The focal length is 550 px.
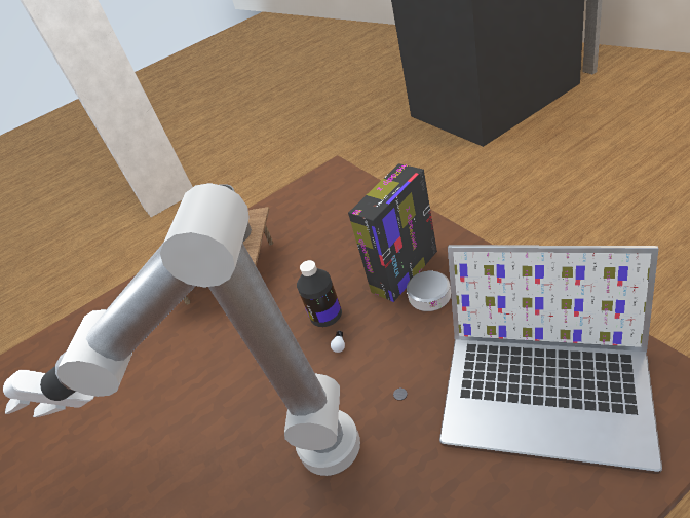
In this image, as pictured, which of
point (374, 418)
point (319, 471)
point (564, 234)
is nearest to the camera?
point (319, 471)

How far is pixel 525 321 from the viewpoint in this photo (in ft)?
3.110

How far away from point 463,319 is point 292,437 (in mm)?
366

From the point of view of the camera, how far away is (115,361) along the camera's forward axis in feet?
2.365

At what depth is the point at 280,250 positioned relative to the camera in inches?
52.71

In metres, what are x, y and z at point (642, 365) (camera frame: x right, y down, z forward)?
(0.475, 0.170, 0.890)

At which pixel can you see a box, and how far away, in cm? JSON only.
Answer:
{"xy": [394, 230], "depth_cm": 105.2}

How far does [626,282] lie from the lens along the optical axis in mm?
860

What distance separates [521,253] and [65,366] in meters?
0.681

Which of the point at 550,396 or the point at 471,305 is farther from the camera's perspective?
the point at 471,305

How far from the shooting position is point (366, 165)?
289.9 centimetres

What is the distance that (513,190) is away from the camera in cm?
247.5

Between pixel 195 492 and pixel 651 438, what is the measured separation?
71.2 cm

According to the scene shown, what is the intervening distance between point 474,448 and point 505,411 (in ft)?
0.261

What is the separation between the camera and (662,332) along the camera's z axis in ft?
5.861

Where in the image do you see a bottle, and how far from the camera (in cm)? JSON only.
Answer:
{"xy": [318, 295], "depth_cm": 106.5}

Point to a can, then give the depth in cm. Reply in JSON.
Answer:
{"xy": [428, 291], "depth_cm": 108.2}

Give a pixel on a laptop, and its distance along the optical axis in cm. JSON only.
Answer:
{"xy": [552, 354], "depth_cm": 94.1}

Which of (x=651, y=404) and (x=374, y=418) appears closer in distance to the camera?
(x=651, y=404)

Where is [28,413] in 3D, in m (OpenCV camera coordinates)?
(-0.652, 0.318, 1.138)

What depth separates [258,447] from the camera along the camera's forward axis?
0.955m
